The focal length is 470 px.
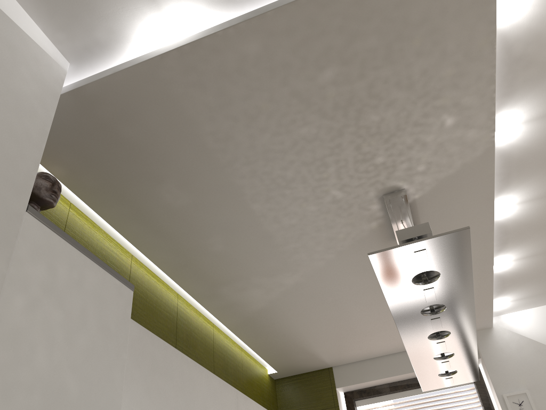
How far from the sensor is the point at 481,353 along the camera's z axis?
12.6 ft

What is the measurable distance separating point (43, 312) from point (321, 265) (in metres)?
1.85

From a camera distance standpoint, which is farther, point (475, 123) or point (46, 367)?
point (475, 123)

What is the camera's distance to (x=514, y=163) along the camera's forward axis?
8.00 feet

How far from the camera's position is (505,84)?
203 cm

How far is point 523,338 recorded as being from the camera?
379 centimetres

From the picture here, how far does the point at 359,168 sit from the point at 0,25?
4.96 feet

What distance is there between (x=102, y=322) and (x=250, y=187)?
3.24ft

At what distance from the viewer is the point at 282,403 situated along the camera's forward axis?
4.28 m

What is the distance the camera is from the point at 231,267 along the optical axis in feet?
9.20

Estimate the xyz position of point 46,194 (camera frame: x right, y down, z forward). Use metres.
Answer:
(-0.88, -0.04, 1.83)

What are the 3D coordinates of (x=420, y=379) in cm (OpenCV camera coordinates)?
(82, 96, 261)

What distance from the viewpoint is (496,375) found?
3.71 metres

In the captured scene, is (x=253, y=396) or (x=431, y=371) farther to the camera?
(x=253, y=396)

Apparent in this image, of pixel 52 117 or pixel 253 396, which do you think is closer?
pixel 52 117

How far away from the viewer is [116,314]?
62.5 inches

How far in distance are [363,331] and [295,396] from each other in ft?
3.44

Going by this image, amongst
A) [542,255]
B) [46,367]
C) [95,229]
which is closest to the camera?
[46,367]

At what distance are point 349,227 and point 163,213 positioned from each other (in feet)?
3.27

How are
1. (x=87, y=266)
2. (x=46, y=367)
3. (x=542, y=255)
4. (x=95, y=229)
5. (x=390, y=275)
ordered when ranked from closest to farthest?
(x=46, y=367), (x=87, y=266), (x=390, y=275), (x=95, y=229), (x=542, y=255)

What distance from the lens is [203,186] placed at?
2.23 meters

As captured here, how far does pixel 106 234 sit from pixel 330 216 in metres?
1.19

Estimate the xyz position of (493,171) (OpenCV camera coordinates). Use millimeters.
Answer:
(1090, -165, 2337)
